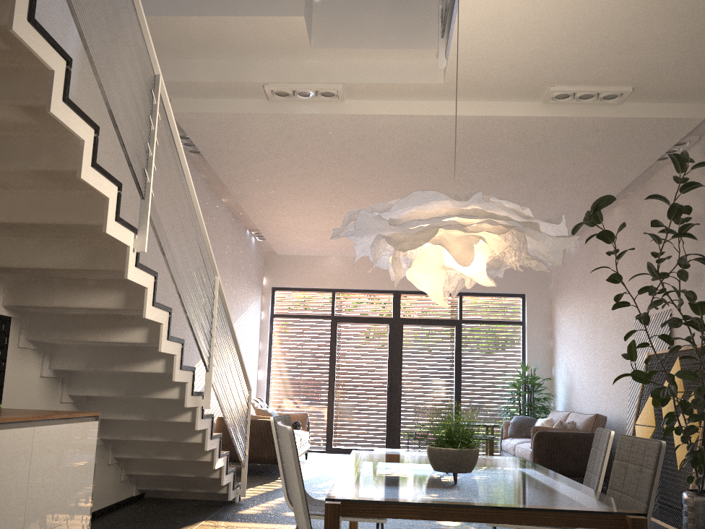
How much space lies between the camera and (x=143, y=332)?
12.8 feet

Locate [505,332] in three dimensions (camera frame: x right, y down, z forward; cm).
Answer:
(272, 122, 1135)

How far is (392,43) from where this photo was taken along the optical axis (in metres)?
5.15

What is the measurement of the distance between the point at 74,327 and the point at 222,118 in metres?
2.55

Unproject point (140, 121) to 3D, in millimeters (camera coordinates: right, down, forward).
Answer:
(-1090, -731, 3324)

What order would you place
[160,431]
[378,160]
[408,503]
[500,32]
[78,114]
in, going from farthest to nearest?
[378,160]
[160,431]
[500,32]
[78,114]
[408,503]

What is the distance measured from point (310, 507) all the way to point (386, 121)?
3557 mm

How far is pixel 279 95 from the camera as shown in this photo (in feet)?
18.1

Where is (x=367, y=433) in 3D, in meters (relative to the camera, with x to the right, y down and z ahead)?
(0.26, 2.98, 11.11)

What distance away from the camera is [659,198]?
5.37 m

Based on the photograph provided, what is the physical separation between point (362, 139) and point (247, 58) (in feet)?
4.36

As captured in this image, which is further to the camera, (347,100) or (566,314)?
(566,314)

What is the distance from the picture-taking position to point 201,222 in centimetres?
441

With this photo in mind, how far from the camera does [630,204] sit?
777 centimetres

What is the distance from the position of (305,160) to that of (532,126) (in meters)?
2.29

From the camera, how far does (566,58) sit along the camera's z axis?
190 inches

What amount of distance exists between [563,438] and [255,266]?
224 inches

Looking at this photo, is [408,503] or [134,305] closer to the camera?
[408,503]

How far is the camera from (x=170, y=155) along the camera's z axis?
3775 millimetres

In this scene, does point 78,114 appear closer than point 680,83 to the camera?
Yes

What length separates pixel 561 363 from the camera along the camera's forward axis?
10.5 m

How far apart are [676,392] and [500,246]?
290 cm

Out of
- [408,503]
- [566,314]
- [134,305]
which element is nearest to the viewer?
[408,503]
